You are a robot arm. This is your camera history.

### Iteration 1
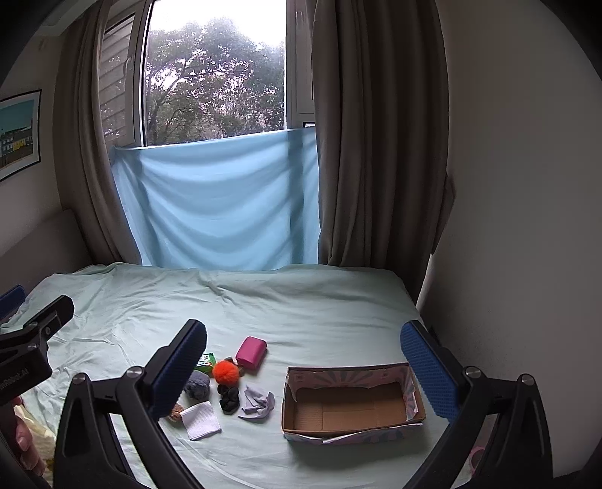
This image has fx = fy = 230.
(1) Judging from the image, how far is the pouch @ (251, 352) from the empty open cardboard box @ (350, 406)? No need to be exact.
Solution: 0.33 metres.
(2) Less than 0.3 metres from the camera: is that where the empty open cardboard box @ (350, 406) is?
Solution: No.
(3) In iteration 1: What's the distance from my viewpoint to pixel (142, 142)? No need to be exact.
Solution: 0.98 metres.

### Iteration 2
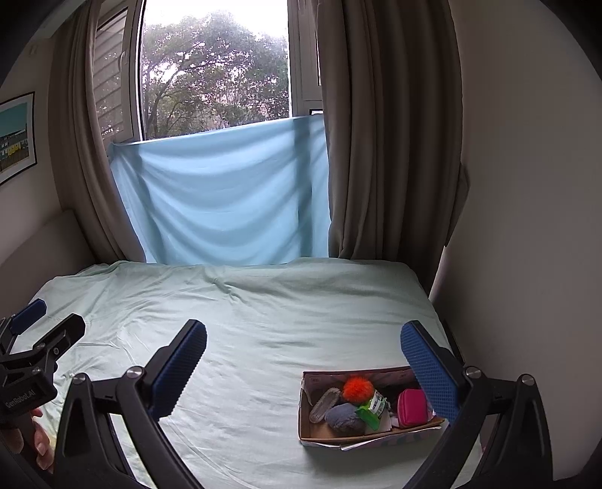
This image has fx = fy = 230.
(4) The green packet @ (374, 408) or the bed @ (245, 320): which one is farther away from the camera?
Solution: The bed.
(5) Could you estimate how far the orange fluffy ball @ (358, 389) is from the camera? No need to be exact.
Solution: 0.45 metres.
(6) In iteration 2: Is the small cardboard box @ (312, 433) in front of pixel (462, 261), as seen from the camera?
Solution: Yes.
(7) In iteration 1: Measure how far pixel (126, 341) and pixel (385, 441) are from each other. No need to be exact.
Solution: 0.92 metres.
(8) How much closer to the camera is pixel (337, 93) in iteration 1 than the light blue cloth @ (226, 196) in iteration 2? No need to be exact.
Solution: 0.41 metres.
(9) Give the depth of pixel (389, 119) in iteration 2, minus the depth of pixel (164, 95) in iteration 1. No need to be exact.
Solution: -0.16 metres.
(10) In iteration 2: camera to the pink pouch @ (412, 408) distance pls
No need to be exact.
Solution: 0.41 metres.
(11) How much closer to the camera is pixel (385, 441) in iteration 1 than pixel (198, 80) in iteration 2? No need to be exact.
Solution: 0.41 metres.
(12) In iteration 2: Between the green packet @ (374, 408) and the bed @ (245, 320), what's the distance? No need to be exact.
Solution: 0.52 metres.
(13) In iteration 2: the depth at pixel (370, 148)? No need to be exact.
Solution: 0.73 metres.
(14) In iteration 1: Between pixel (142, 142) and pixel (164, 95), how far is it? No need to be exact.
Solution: 0.30 metres.
